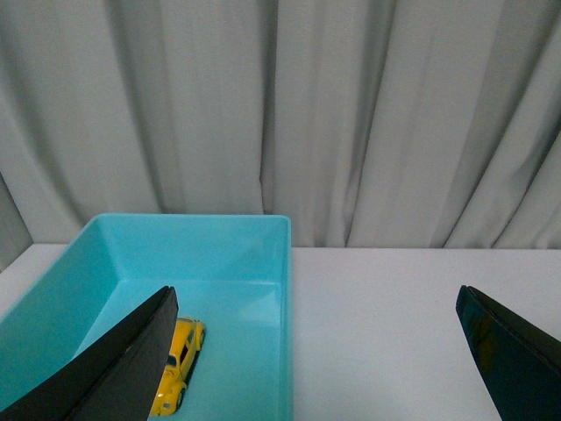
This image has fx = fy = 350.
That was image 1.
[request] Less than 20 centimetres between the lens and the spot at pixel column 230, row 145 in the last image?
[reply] no
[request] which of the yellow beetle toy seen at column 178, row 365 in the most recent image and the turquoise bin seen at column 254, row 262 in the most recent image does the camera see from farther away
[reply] the turquoise bin
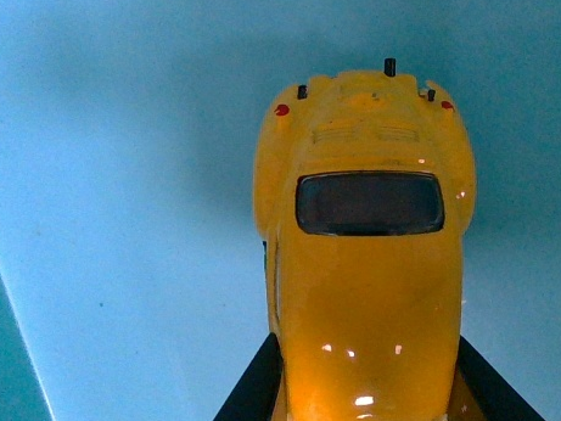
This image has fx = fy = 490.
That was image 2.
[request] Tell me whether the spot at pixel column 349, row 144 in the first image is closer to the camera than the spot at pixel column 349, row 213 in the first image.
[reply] yes
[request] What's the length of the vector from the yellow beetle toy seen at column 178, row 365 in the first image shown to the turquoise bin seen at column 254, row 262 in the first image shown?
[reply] 16.6 centimetres
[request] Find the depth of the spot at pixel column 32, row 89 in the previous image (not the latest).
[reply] 41.5 centimetres
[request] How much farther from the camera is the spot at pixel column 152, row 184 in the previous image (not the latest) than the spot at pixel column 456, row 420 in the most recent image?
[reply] 39.7 centimetres
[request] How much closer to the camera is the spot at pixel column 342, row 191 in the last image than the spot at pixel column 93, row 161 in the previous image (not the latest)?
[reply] 37.9 centimetres
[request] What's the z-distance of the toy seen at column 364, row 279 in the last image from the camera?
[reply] 8.3 centimetres
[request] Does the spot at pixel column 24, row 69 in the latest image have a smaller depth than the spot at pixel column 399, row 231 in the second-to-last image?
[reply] yes
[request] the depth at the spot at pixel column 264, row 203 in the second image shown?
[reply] 10.1 centimetres
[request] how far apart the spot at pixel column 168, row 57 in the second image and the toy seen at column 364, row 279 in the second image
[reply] 8.0 centimetres
